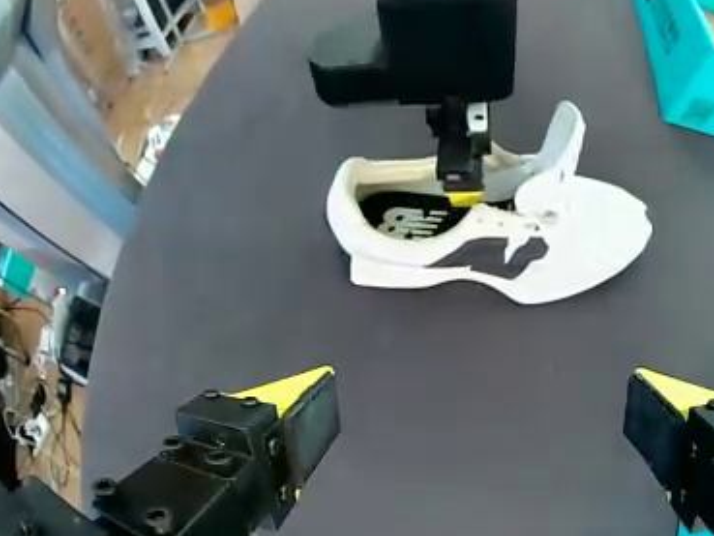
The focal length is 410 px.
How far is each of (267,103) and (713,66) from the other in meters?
0.538

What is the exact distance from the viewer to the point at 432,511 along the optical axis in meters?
0.304

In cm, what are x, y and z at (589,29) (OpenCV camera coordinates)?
(32.1, -35.6, 45.3)

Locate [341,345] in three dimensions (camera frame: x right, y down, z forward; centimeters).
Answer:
(-1.6, 7.0, 36.8)

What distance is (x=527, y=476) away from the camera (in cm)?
29.6

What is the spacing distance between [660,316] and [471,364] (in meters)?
0.195

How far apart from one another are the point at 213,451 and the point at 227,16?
7.431ft

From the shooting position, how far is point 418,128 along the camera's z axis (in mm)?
433

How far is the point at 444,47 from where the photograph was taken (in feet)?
0.542

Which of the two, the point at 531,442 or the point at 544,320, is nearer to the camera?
the point at 531,442

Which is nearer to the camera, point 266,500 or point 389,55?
point 266,500

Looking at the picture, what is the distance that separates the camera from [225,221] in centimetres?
43.6

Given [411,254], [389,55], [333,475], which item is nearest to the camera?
[389,55]

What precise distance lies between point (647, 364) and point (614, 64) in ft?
1.336

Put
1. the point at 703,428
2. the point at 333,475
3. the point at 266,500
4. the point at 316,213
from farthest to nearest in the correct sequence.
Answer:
the point at 316,213
the point at 333,475
the point at 266,500
the point at 703,428

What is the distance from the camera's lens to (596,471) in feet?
0.926

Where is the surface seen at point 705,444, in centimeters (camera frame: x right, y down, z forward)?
(6.3, 3.8, 5.2)

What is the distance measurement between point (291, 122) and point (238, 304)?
0.723ft

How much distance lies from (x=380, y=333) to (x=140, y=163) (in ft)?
3.474

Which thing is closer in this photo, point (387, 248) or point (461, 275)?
point (387, 248)

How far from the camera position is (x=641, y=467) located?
27.1 cm

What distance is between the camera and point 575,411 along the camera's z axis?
0.305m

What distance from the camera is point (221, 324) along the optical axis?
39.7 cm
